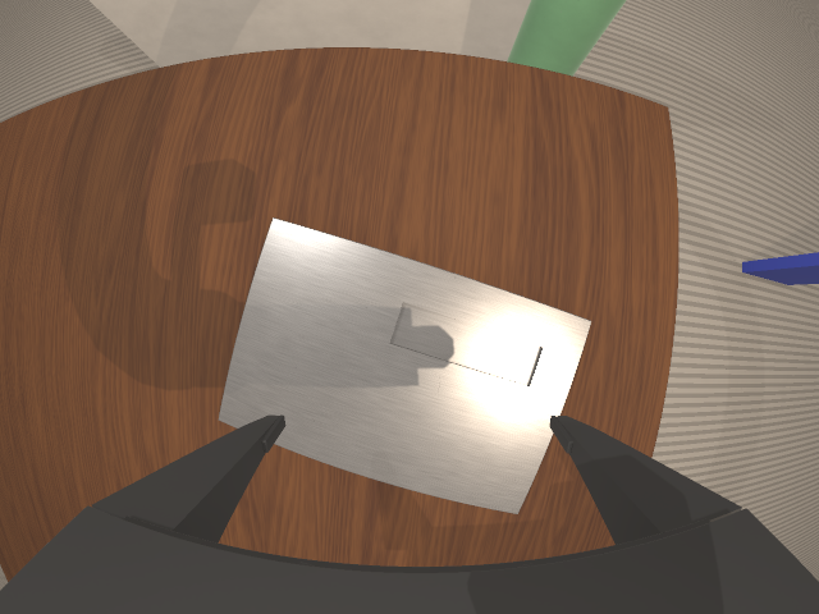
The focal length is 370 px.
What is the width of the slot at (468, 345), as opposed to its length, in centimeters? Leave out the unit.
2.4

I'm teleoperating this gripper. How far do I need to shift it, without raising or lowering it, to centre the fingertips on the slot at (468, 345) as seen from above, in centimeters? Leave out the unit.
3.4

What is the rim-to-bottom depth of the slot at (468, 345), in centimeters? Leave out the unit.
0.4

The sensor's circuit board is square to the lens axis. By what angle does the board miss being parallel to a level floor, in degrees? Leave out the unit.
0

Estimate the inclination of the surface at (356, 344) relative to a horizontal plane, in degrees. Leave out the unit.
0

